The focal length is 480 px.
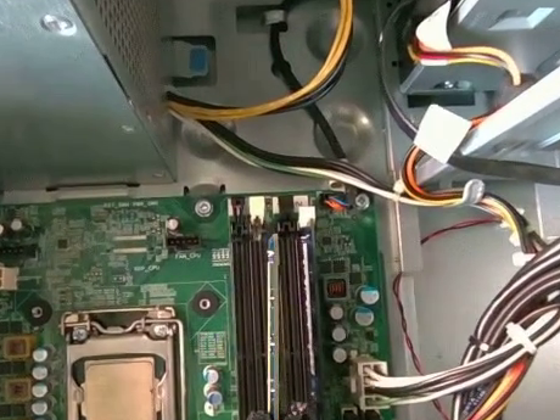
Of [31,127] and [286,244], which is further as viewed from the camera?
[286,244]

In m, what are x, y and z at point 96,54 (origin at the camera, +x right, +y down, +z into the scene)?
(-0.041, -0.035, 0.108)

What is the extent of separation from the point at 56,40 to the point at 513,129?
122 mm

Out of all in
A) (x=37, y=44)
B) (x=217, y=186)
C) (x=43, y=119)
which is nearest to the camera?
(x=37, y=44)

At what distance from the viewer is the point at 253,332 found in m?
0.208

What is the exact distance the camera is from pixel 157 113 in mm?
183

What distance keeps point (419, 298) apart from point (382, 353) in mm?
40

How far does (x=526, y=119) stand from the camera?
0.443ft

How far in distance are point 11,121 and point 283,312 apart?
12.1 centimetres

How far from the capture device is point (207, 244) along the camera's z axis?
21.8cm

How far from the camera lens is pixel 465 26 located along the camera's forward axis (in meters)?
0.184

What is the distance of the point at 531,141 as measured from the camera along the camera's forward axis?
0.165m

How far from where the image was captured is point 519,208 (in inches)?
8.07

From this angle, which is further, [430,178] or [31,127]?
[430,178]

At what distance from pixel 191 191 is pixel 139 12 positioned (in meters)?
0.092

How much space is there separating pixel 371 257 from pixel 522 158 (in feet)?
0.250

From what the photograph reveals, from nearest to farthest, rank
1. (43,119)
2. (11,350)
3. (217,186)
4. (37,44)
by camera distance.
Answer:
(37,44)
(43,119)
(11,350)
(217,186)

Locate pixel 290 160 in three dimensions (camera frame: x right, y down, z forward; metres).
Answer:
(0.004, -0.022, 0.224)

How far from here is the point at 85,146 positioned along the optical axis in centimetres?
17.0

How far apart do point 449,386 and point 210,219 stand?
4.71 inches

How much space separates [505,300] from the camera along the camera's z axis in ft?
0.574

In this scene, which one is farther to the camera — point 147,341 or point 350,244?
point 350,244

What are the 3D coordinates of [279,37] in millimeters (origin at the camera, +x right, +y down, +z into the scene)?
(-1, -87, 251)
